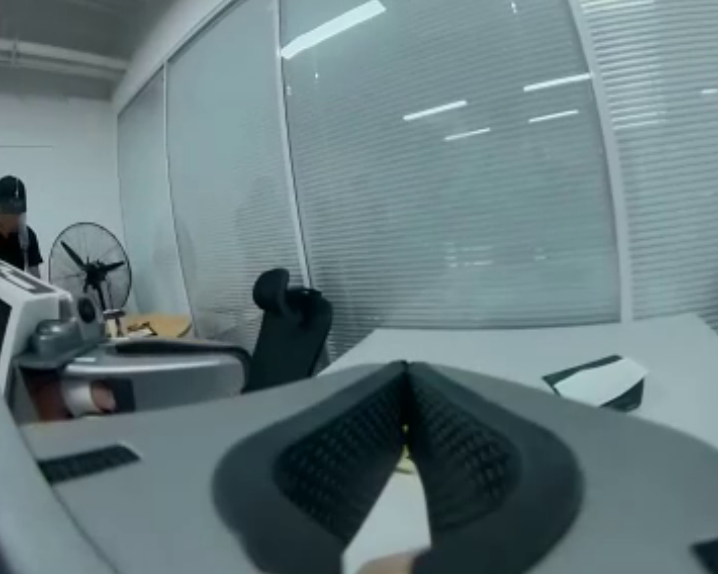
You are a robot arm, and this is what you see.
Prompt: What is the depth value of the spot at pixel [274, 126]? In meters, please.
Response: 1.144 m.

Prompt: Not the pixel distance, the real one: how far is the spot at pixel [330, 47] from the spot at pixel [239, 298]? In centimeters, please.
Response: 121.5 cm.

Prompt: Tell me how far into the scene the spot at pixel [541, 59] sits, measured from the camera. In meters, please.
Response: 0.578 m.

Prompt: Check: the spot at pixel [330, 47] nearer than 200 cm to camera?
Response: Yes.

